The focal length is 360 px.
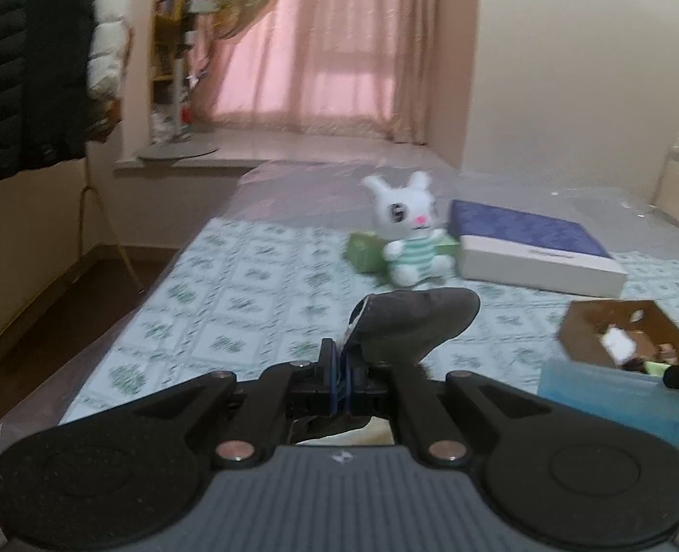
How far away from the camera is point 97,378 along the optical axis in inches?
12.99

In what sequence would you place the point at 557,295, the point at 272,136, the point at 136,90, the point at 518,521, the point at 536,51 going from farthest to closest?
the point at 272,136
the point at 136,90
the point at 536,51
the point at 557,295
the point at 518,521

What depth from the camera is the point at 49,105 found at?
0.509 m

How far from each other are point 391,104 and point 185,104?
1179mm

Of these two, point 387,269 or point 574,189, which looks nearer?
point 387,269

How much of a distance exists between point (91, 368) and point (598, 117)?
1894 mm

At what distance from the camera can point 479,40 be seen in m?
1.106

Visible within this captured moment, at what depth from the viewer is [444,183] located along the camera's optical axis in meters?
1.111

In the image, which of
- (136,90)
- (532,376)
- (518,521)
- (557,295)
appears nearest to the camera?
(518,521)

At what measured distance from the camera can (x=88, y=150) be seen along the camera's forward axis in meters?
1.119

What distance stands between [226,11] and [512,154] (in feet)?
4.587

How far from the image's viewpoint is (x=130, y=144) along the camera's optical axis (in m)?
1.360

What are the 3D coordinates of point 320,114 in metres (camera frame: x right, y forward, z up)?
(-0.113, 1.932, 0.923)

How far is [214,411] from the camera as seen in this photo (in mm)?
75

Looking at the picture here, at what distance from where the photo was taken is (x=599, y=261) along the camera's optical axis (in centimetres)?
58.2

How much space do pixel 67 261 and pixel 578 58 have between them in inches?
93.01

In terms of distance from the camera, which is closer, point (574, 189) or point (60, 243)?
point (60, 243)

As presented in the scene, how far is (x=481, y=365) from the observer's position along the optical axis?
16.84 inches

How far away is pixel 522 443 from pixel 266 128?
85.19 inches

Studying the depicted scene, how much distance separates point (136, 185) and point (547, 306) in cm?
155.5

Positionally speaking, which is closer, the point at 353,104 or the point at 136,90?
the point at 136,90

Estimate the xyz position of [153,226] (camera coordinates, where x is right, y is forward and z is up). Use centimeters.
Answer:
(-83.4, 146.5, 21.2)

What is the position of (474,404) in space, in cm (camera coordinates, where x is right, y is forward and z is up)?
(3.0, 7.4, -2.9)
